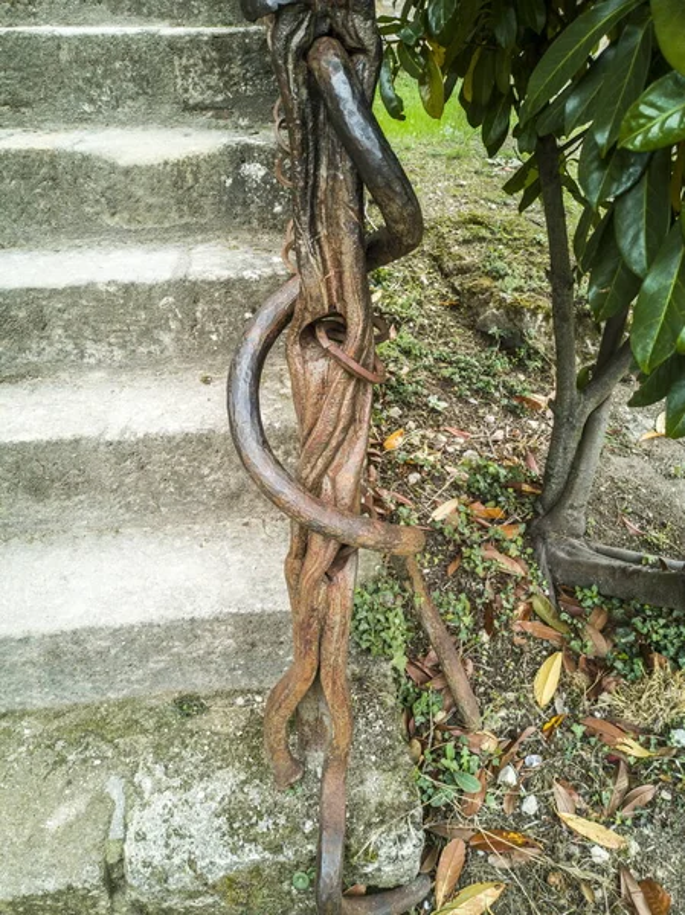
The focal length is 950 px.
How far away from the viewer does the yellow fallen leaf located at [592, 831] sit?
A. 2429 mm B. 1236 mm
B
Give me the range from the camera to the rusted metal loop located at [270, 464].
A. 924 mm B. 457 mm C. 3775 mm D. 1868 mm
A
